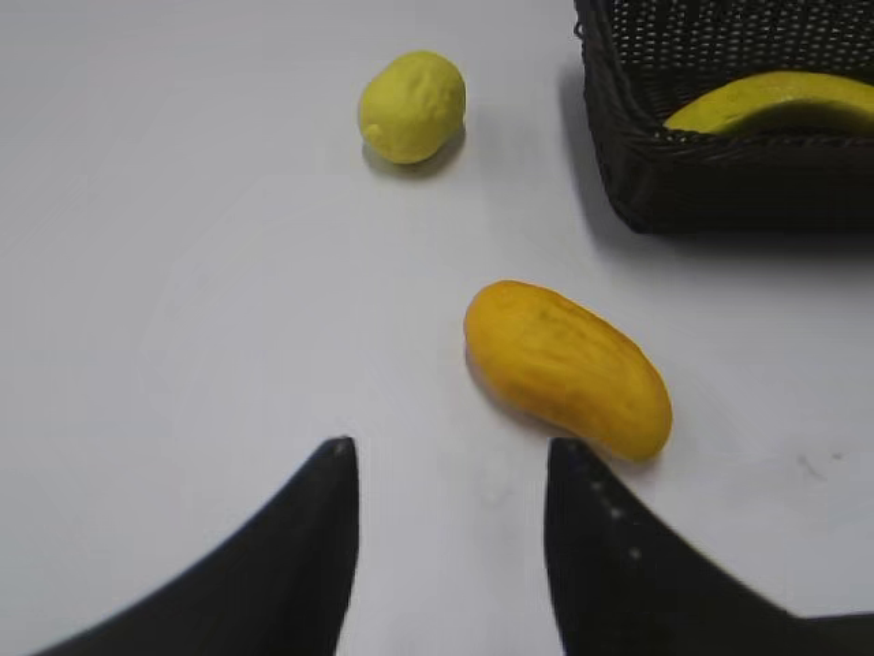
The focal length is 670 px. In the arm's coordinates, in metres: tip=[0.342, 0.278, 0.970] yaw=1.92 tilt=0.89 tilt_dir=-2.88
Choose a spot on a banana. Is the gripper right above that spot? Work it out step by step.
Banana: pixel (772, 103)
Going straight down, the gripper lands at: (395, 623)
Error right in the picture ≈ 0.231 m
Error up in the picture ≈ 0.308 m
Picture right, in the arm's axes = (cos(yaw), sin(yaw)) = (cos(1.92), sin(1.92)) = (-0.342, 0.940)
Picture up, in the arm's axes = (-sin(yaw), cos(yaw)) = (-0.940, -0.342)
Move = error right · picture right + error up · picture up = 0.231 · (-0.342, 0.940) + 0.308 · (-0.940, -0.342) = (-0.369, 0.112) m
New position = tip + move = (0.342, 0.278) + (-0.369, 0.112) = (-0.027, 0.390) m
Distance to move = √((-0.369)² + 0.112²) = 0.386 m
Lined up (within 0.02 m)? 0.386 ≥ 0.02, so no
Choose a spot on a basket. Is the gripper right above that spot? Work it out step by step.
Basket: pixel (738, 178)
Going straight down, the gripper lands at: (395, 623)
Error right in the picture ≈ 0.177 m
Error up in the picture ≈ 0.220 m
Picture right, in the arm's axes = (cos(yaw), sin(yaw)) = (cos(1.92), sin(1.92)) = (-0.342, 0.940)
Picture up, in the arm's axes = (-sin(yaw), cos(yaw)) = (-0.940, -0.342)
Move = error right · picture right + error up · picture up = 0.177 · (-0.342, 0.940) + 0.220 · (-0.940, -0.342) = (-0.267, 0.091) m
New position = tip + move = (0.342, 0.278) + (-0.267, 0.091) = (0.075, 0.369) m
Distance to move = √((-0.267)² + 0.091²) = 0.282 m
Lined up (within 0.02 m)? 0.282 ≥ 0.02, so no
